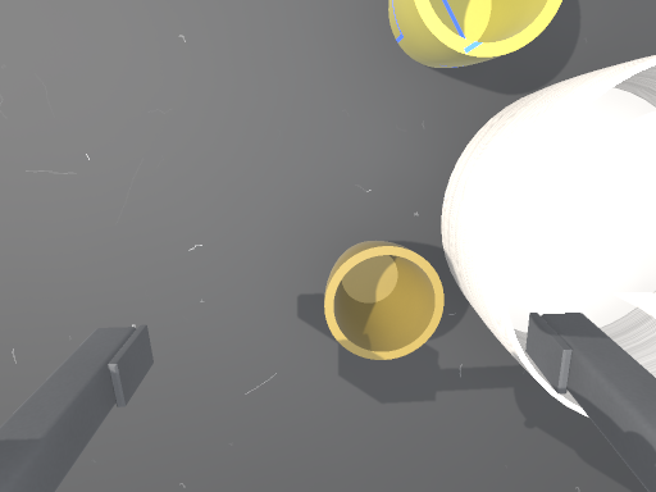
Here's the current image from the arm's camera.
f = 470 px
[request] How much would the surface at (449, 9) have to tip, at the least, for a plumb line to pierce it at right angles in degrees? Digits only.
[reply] 0
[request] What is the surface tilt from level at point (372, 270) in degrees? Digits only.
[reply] 0
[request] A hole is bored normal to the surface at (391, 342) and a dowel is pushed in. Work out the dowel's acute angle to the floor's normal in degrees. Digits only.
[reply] 84
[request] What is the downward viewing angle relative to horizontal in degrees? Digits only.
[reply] 76
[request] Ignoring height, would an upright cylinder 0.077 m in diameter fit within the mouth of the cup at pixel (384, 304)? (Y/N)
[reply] N.
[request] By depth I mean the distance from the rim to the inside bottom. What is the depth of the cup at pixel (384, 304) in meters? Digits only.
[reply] 0.038
